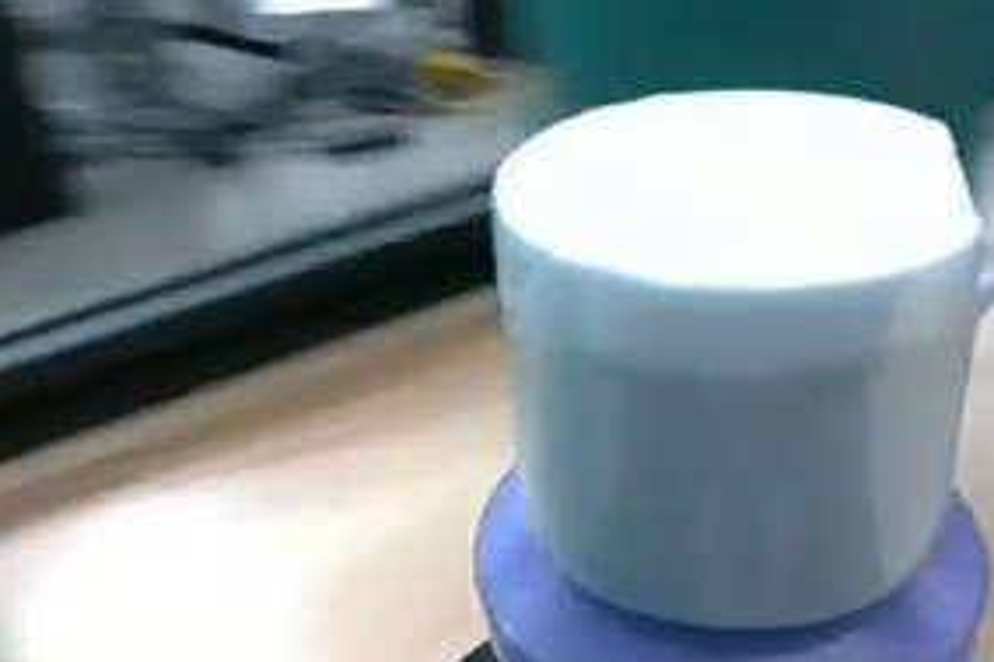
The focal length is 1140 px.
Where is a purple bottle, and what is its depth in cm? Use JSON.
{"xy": [740, 649], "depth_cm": 6.2}
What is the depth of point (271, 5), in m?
2.990
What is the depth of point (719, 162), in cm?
6.0
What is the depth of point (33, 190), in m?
2.300
